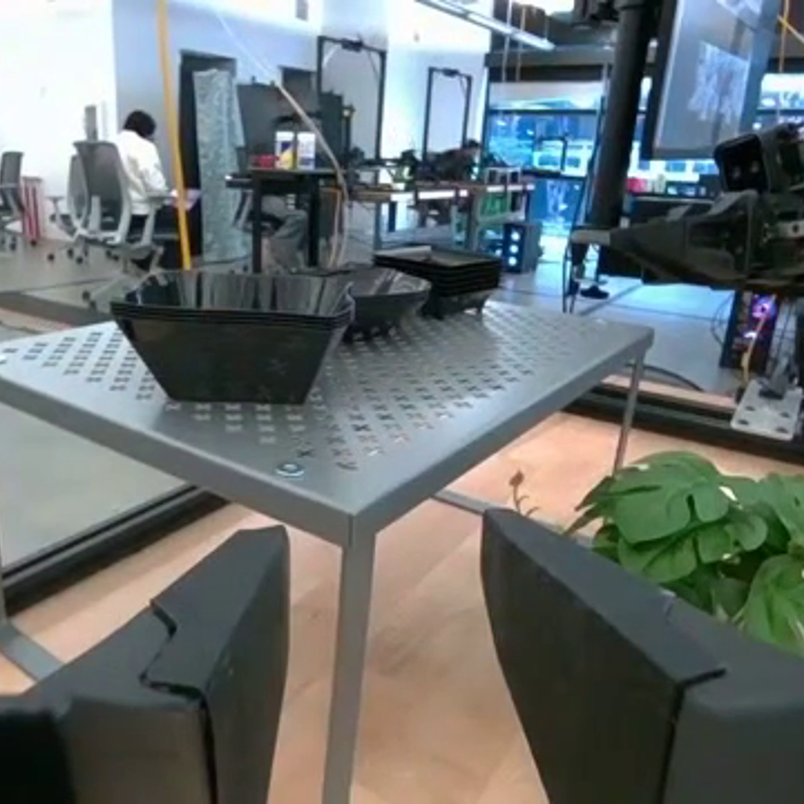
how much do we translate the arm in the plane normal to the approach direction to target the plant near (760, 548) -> right 6.0 inches, down 3.2 inches
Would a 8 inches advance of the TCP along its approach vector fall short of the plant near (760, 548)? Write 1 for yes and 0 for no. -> 0
